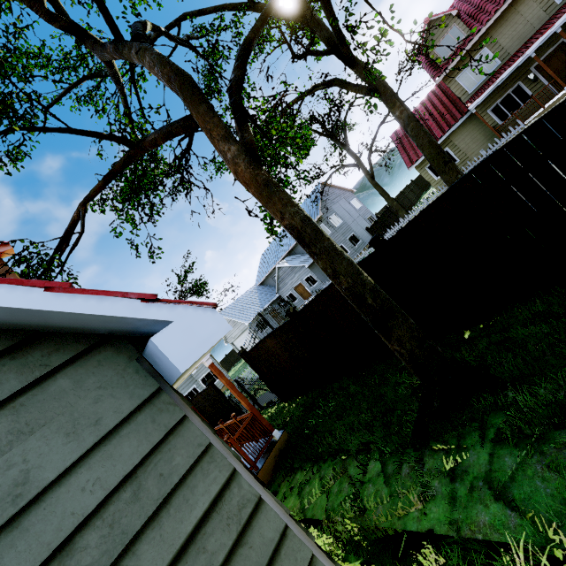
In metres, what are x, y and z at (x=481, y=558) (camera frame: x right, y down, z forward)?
(1.92, 2.67, 2.74)

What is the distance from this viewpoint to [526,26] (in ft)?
53.5

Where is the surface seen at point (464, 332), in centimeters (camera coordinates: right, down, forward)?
(355, 98, 553)

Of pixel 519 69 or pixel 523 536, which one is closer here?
pixel 523 536

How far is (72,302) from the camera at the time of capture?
166 cm

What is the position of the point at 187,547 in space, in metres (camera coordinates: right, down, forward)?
(-0.54, 1.48, 1.58)

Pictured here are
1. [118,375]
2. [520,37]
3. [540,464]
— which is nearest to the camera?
[118,375]

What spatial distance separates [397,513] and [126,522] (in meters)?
3.45

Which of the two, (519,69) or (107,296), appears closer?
(107,296)

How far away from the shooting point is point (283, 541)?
1836mm

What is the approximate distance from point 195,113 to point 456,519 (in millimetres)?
6580

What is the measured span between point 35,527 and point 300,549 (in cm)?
150

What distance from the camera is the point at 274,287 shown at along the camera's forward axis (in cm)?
3872

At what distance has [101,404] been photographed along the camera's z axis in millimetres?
1712

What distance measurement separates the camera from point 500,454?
126 inches

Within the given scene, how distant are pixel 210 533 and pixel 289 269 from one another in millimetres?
30728

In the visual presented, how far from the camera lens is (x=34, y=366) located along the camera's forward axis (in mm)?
1653

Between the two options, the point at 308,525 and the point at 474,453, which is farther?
the point at 308,525

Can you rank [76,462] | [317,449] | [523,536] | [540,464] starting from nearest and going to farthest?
[76,462], [523,536], [540,464], [317,449]

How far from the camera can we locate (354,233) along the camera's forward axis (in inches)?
1258

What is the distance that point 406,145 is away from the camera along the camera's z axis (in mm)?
23781

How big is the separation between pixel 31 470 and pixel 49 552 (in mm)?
376

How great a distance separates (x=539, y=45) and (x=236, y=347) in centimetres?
3597
